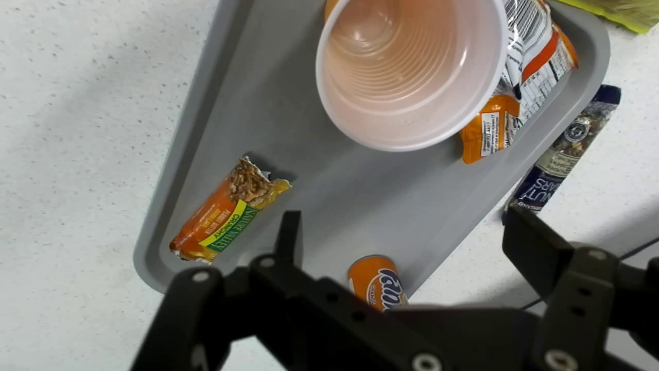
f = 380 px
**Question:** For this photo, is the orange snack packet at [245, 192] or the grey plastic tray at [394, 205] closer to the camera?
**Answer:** the orange snack packet

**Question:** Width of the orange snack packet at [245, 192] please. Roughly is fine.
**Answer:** 4 centimetres

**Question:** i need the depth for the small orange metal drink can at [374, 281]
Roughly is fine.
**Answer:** 39 centimetres

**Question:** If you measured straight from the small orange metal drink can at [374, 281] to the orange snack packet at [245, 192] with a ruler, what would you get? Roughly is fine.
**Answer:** 16 centimetres

